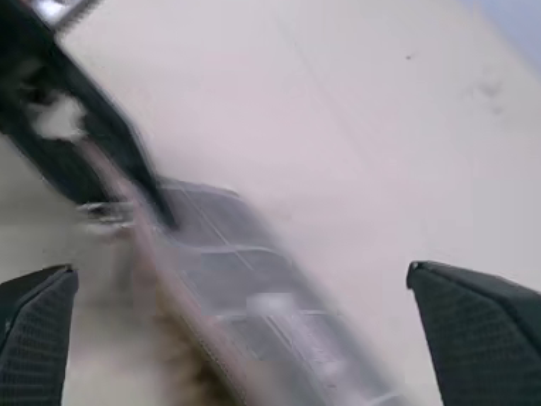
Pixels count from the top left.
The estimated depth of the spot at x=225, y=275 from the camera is 21.5 cm.
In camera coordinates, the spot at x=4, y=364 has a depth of 6.3 cm.
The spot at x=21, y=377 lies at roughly 6.7 cm from the camera.
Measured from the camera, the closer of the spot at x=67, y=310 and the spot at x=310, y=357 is the spot at x=67, y=310.
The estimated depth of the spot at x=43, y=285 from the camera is 8.3 cm.
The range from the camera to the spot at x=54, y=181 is 18.9 cm.
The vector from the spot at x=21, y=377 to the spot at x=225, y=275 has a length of 14.9 cm.
